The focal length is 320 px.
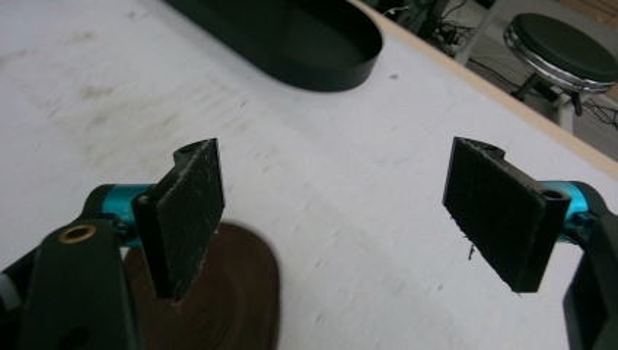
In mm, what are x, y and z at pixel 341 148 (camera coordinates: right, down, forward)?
(28, -23, 269)

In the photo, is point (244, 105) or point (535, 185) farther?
point (244, 105)

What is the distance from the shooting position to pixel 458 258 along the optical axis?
0.756 ft

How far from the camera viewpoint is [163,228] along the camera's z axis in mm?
70

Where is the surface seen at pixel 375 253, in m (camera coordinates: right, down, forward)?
(0.046, 0.054, 0.218)

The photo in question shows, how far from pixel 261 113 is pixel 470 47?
169.6cm

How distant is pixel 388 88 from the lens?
1.109ft

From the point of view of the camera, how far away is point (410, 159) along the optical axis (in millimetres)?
281

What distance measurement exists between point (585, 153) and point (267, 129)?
0.35 meters

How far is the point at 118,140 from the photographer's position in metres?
0.22

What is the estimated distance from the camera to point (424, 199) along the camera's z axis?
0.843 ft

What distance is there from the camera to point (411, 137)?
0.30 metres

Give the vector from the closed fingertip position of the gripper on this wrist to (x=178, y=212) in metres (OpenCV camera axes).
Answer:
(-0.040, 0.003, -0.036)

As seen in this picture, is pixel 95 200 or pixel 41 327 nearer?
pixel 41 327

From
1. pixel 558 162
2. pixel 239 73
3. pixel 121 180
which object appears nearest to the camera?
pixel 121 180

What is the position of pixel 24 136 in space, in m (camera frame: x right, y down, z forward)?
(-0.190, -0.026, 0.210)

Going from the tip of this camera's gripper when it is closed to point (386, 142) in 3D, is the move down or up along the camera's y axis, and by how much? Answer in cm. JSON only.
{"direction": "up", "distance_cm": 3.6}

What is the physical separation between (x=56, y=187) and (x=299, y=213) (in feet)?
0.51

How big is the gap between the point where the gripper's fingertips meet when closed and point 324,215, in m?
0.12

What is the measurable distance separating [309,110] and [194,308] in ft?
0.62

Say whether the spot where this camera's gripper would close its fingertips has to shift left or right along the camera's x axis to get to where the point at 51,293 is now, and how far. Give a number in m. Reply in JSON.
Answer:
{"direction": "left", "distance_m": 0.051}

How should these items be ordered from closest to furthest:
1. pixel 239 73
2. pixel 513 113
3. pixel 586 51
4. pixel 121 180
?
pixel 121 180 < pixel 239 73 < pixel 513 113 < pixel 586 51

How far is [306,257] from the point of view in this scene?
0.673 feet

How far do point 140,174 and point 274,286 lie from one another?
0.12 metres

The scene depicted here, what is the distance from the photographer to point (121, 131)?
9.02 inches
